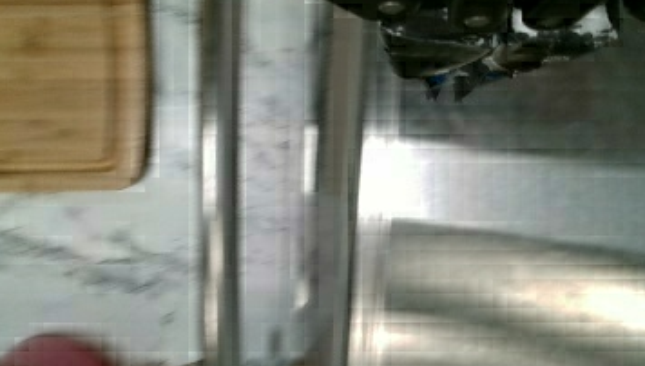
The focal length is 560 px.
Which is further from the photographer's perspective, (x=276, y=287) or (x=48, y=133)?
(x=276, y=287)

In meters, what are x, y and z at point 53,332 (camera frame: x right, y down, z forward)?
(-0.218, 0.122, 0.467)

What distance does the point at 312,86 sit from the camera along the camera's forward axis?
1.408ft

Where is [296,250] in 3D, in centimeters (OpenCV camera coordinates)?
(-2.1, 5.5, 45.1)

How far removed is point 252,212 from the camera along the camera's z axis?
0.447 m

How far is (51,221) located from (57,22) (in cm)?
15.2

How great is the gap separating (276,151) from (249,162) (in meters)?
0.023

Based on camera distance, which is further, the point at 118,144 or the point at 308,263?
the point at 308,263

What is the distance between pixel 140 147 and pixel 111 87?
4.7 centimetres

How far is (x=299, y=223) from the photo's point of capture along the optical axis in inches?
17.58

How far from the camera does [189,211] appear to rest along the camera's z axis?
1.470ft

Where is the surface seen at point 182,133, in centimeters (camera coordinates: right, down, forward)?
(-10.8, -3.8, 43.8)

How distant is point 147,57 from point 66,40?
0.055 m

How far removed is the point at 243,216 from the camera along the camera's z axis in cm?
44.8

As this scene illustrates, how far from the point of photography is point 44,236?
45.2 cm

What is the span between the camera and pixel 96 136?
419 millimetres

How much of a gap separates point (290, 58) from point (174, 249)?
0.579ft

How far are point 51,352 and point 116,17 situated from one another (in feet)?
0.850

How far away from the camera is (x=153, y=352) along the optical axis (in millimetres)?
469

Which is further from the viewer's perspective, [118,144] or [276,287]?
[276,287]

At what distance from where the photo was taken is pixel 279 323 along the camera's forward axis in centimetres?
46.2
